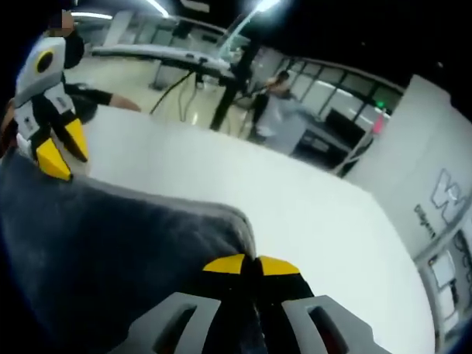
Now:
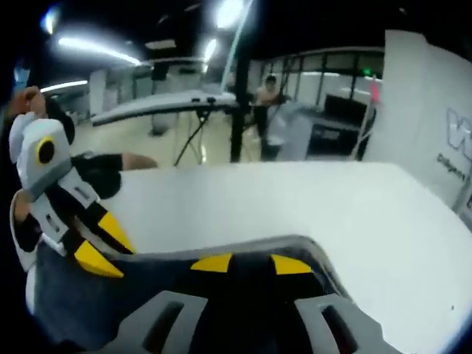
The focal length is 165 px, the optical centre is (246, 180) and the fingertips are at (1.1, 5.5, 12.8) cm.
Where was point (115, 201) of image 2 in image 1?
[86, 128]
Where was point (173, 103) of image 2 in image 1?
[170, 54]
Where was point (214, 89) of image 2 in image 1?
[214, 54]
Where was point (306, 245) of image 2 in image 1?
[238, 224]
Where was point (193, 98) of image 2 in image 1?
[188, 54]
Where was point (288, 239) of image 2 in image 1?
[221, 209]
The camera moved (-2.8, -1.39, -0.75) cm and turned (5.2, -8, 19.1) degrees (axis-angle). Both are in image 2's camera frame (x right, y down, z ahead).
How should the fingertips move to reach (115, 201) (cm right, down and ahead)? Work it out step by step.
Match in image 1: (86, 128)
Lens distortion: too large to triangulate
Estimated depth ≈ 18.4 cm
Right of the camera ≈ -19.5 cm
Down from the camera ≈ 3.1 cm
From the fingertips = (right, down, depth) - fingertips = (-19.5, 3.1, 18.4) - (1.1, 5.5, 12.8) = (-20.6, -2.4, 5.6) cm
Between the fingers? no
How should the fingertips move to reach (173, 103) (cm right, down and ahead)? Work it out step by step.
Match in image 1: (170, 54)
Lens distortion: too large to triangulate
Estimated depth ≈ 21.8 cm
Right of the camera ≈ -11.4 cm
Down from the camera ≈ -12.1 cm
From the fingertips = (right, down, depth) - fingertips = (-11.4, -12.1, 21.8) - (1.1, 5.5, 12.8) = (-12.5, -17.6, 9.0) cm
Between the fingers? no
